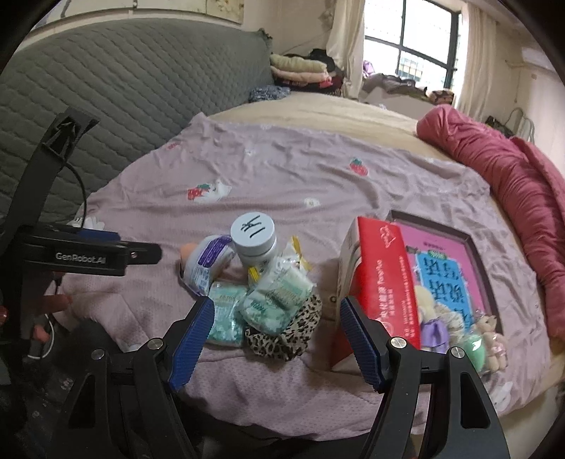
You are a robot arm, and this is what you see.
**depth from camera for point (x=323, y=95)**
about 58.6 in

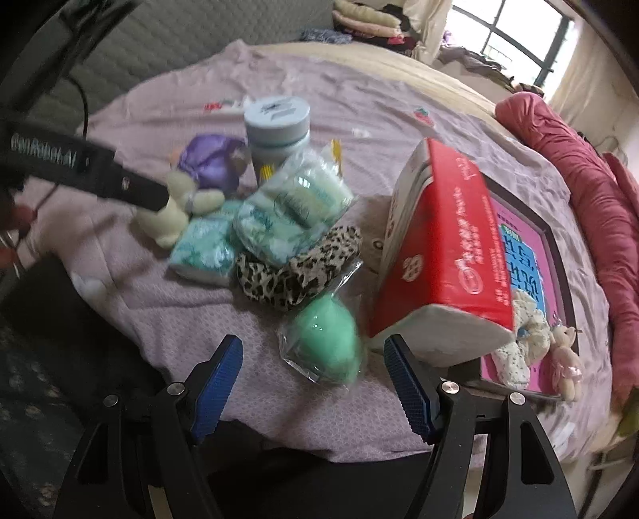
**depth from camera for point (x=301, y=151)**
about 6.1 in

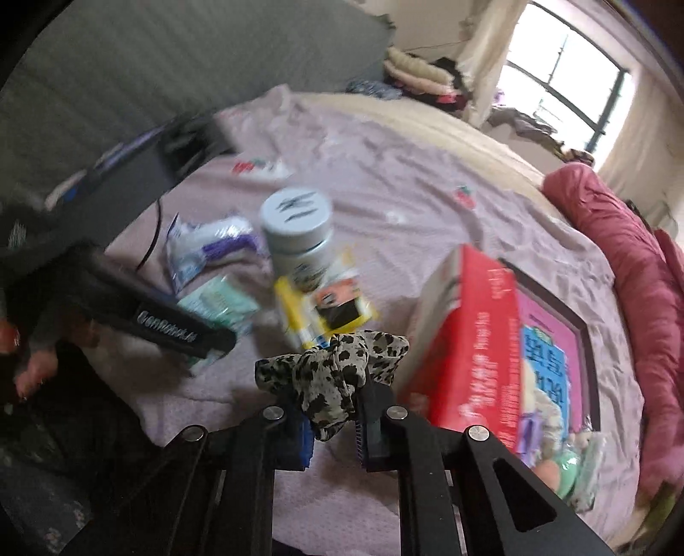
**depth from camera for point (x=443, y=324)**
about 6.2 in

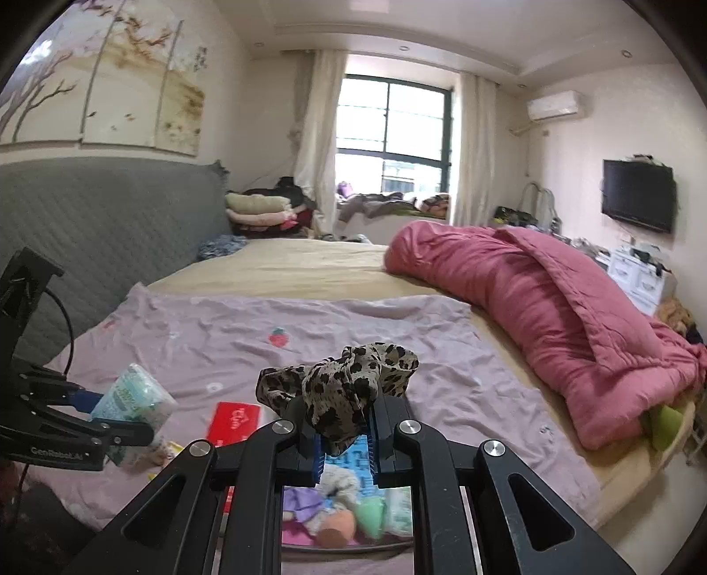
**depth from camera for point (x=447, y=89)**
about 113.8 in

